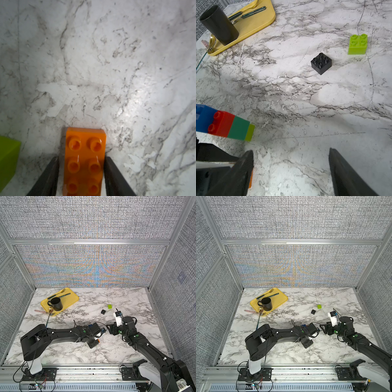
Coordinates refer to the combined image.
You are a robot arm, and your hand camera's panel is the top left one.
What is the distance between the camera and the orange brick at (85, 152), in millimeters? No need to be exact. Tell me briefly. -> About 79 mm.
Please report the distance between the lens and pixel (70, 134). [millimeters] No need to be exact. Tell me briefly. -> 77 mm, roughly.
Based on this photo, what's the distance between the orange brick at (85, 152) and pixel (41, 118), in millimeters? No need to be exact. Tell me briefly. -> About 41 mm apart.
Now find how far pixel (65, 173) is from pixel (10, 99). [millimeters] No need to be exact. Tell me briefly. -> About 65 mm.
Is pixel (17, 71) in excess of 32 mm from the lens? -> Yes.
